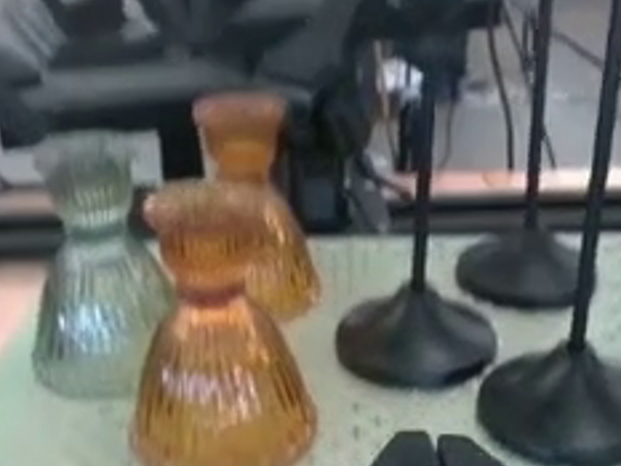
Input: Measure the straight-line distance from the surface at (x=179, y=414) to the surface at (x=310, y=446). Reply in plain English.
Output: It's about 4.8cm.
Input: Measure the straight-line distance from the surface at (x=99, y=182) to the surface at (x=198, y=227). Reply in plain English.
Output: It's about 7.1cm.
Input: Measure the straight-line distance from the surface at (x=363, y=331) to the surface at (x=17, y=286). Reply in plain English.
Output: It's about 46.0cm.
